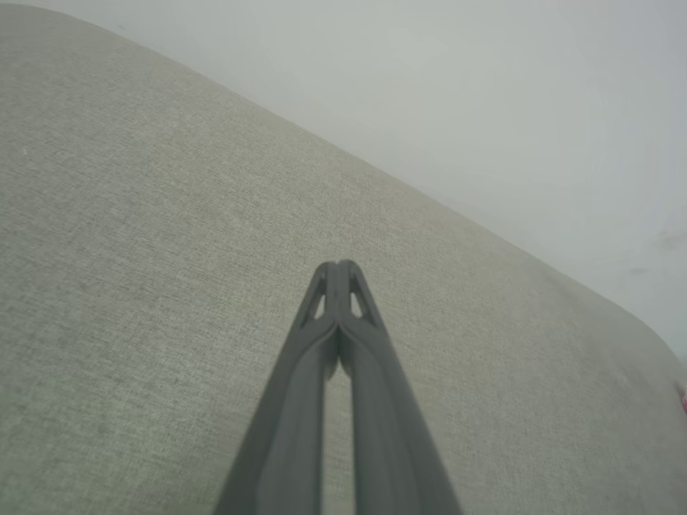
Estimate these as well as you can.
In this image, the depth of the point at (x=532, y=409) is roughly 28 cm.
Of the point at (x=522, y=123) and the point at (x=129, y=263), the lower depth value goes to the point at (x=129, y=263).
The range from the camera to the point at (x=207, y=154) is 30 cm.
